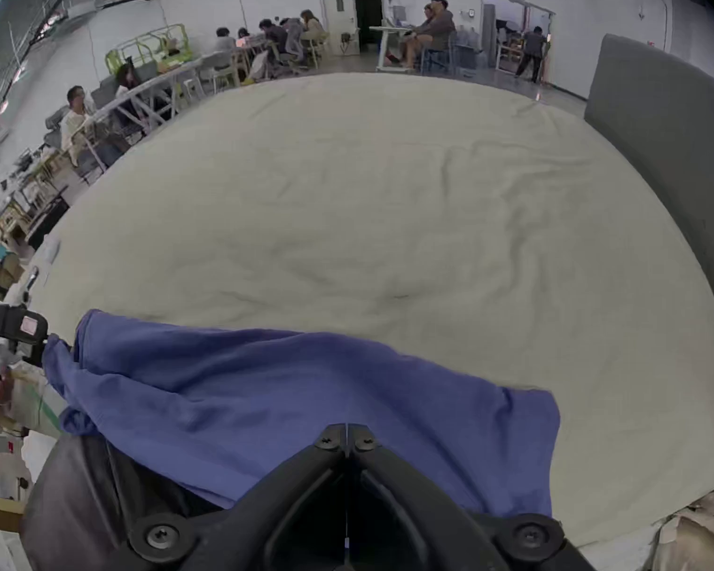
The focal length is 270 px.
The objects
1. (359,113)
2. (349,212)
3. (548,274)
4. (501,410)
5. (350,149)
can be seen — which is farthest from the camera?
(359,113)

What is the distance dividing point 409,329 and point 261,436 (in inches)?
6.44

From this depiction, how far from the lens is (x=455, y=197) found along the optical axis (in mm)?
358

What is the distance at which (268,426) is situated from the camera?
197 millimetres

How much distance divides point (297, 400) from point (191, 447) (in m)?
0.112

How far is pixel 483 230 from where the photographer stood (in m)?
0.317

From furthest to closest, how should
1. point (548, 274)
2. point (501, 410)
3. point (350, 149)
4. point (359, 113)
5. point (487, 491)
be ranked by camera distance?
point (359, 113), point (350, 149), point (548, 274), point (501, 410), point (487, 491)

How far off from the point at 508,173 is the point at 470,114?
0.329 m

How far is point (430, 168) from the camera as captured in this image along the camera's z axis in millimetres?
409

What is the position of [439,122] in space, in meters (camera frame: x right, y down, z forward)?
(0.197, -0.387, 0.545)

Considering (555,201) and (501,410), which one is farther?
(555,201)

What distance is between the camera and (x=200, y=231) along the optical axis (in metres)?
0.351

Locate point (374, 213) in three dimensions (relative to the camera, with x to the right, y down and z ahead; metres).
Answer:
(0.023, -0.095, 0.343)

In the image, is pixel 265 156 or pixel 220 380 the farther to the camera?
pixel 265 156

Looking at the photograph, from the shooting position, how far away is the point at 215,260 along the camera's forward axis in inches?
12.37

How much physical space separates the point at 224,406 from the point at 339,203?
11.29 inches

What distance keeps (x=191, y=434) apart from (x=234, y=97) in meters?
1.297

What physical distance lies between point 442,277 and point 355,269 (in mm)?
93

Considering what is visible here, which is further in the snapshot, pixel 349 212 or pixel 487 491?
pixel 349 212

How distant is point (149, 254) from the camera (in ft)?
1.104

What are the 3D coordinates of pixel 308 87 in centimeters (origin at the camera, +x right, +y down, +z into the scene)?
(-17.6, -76.8, 84.5)

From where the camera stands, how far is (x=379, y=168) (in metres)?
0.412

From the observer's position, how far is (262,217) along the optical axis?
0.355 meters
